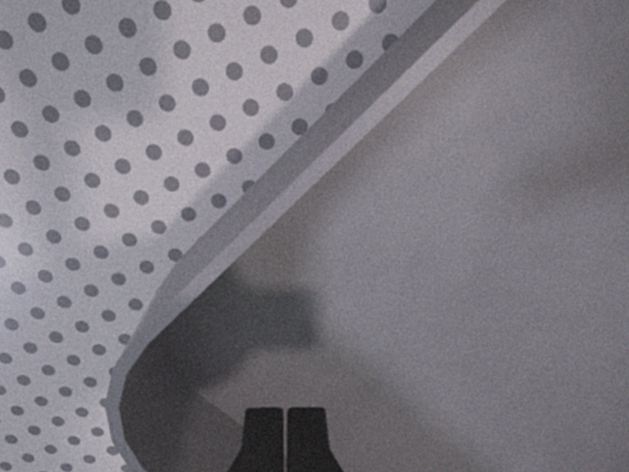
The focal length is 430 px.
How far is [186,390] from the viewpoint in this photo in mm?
159

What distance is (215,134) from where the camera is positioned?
131 mm

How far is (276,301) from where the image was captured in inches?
5.94

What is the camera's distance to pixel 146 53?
12.2 cm

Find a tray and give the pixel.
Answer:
[451, 263]

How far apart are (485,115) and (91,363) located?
16.2cm

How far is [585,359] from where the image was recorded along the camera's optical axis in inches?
6.62

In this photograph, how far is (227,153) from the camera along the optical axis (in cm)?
13.4

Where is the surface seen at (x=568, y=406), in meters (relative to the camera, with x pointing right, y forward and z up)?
(0.100, 0.176, -0.067)

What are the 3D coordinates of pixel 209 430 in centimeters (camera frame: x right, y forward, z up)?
(-3.8, 15.6, -7.0)

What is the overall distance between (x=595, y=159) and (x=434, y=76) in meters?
0.059

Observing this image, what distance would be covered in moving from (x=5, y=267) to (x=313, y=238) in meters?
0.106

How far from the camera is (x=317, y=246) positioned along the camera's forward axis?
0.144m

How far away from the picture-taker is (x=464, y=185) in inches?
5.48

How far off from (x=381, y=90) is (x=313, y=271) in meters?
0.072
